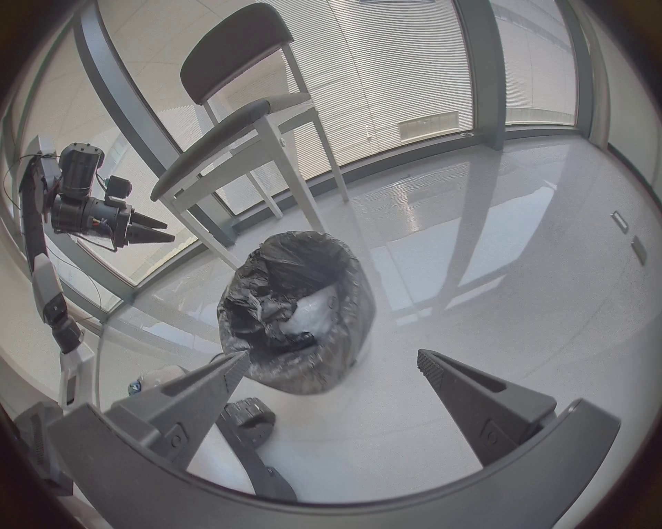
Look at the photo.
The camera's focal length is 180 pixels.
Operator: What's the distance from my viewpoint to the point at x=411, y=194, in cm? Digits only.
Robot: 61.9
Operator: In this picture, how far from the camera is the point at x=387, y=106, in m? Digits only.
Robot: 0.608
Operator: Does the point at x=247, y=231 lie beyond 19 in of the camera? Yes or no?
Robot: Yes.
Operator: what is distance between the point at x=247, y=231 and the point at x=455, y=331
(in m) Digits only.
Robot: 0.963
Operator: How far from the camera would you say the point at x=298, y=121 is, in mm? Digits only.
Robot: 471
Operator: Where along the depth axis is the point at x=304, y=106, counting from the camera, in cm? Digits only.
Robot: 35.8
